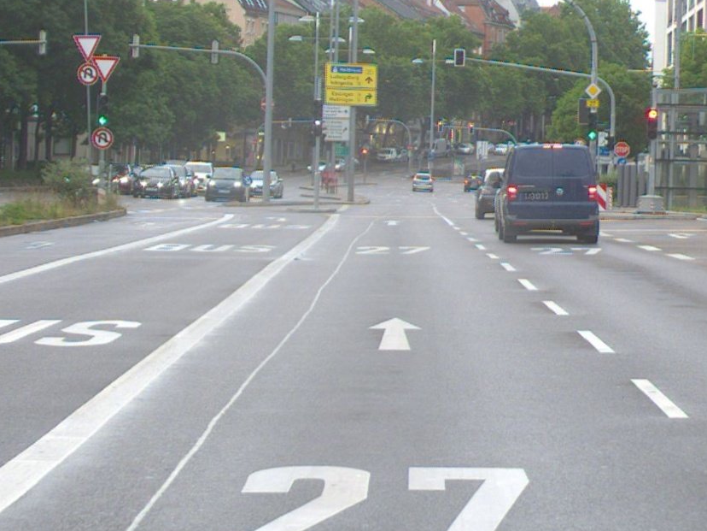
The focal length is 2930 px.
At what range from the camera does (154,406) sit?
1787 cm

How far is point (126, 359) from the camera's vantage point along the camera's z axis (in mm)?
22415

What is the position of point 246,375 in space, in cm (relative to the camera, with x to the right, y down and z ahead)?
(-76, 77, 2074)

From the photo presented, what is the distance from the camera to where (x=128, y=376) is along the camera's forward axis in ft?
67.3

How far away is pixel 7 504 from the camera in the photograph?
13008 millimetres

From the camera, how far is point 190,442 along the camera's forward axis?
16.0 metres

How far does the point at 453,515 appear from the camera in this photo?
12733 mm

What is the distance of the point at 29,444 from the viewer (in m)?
15.7

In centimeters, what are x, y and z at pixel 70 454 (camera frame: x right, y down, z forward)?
(-147, 97, 1525)

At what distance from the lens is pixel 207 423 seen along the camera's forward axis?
17.0 metres

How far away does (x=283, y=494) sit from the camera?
13692 mm
